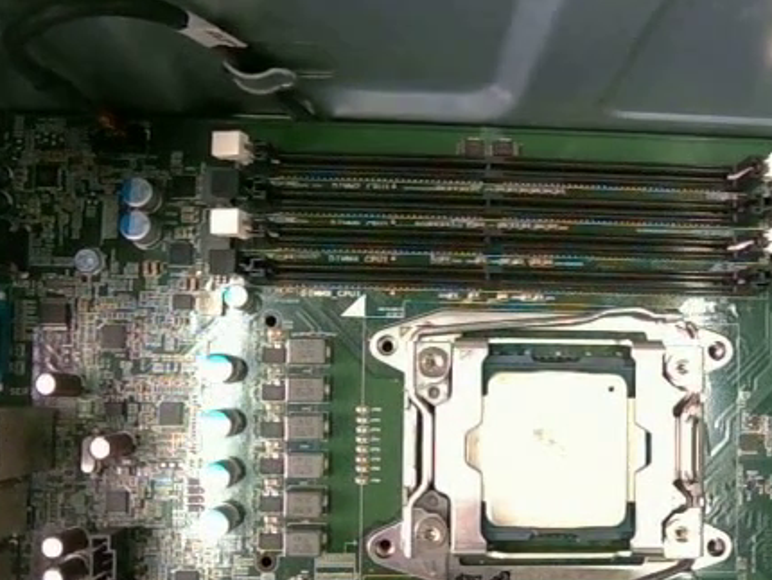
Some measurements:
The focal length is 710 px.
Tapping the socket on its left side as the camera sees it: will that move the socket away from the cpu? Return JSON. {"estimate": "no"}
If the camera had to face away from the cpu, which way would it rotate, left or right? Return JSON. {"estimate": "left"}
